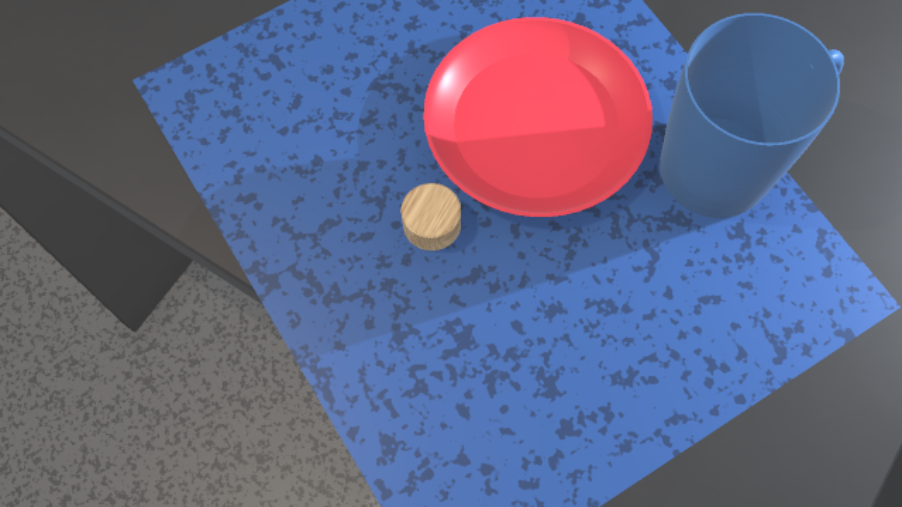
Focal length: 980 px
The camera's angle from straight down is 22 degrees.
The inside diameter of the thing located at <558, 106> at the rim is 15.6 centimeters.
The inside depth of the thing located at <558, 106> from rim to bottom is 1.5 centimeters.
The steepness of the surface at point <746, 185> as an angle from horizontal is 86 degrees.
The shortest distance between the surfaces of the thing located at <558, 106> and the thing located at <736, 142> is 0.9 centimeters.
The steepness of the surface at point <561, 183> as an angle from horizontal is 0 degrees.
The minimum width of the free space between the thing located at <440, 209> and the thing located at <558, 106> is 0.6 centimeters.
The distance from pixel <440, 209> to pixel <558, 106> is 12.6 centimeters.
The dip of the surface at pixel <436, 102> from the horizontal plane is 42 degrees.
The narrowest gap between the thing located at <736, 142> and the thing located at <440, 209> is 14.3 centimeters.
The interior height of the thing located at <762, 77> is 11.4 centimeters.
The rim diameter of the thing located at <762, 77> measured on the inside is 8.9 centimeters.
